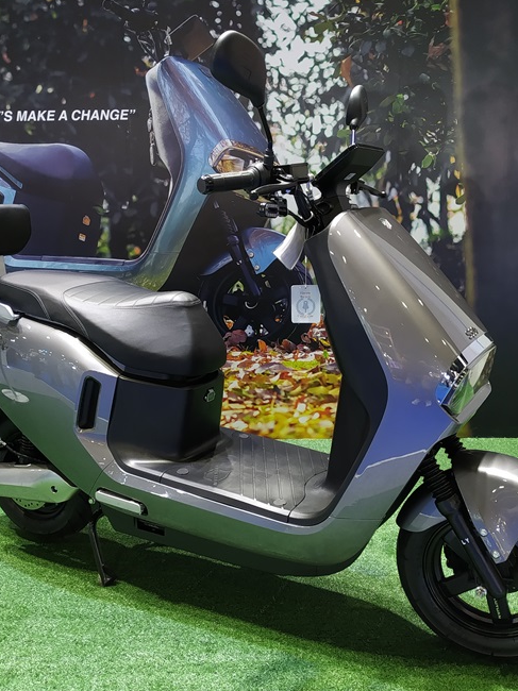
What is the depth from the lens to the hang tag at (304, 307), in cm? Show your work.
Edges: (306, 284), (306, 324)
Physical size across the view ≈ 8.9 cm
Size in the image = 324 − 284 = 40 px
Focal length ≈ 700 px
Distance = focal length × physical size / size in the image = 700 × 8.9 / 40 = 155.8 cm
